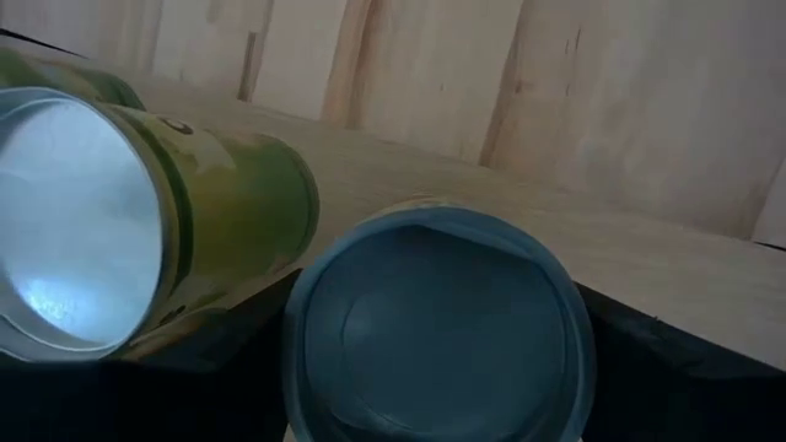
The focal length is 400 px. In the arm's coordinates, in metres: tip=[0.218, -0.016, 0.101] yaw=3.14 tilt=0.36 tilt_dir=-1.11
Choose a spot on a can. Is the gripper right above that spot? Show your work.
Can: pixel (436, 324)
Spot straight below the gripper: (432, 294)
Error right in the image ≈ 0.002 m
Error up in the image ≈ -0.003 m
Image right, in the arm's axes = (cos(yaw), sin(yaw)) = (cos(3.14), sin(3.14)) = (-1.000, 0.002)
Image up, in the arm's axes = (-sin(yaw), cos(yaw)) = (-0.002, -1.000)
Move = error right × image right + error up × image up = 0.002 × (-1.000, 0.002) + (-0.003) × (-0.002, -1.000) = (-0.002, 0.003) m
Goal = tip + move = (0.218, -0.016) + (-0.002, 0.003) = (0.216, -0.013) m
Length of the move = √((-0.002)² + 0.003²) = 0.004 m
Lined up (within 0.02 m)? 0.004 < 0.02, so yes
